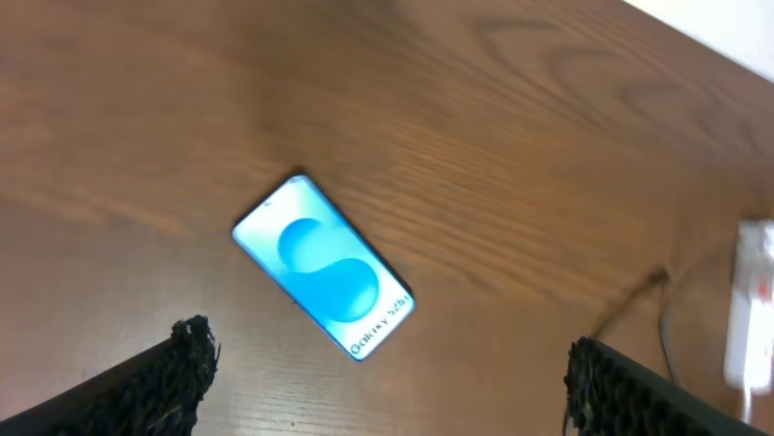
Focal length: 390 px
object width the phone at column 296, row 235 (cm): 7.5
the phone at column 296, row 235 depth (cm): 32.2
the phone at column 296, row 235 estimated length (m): 0.158
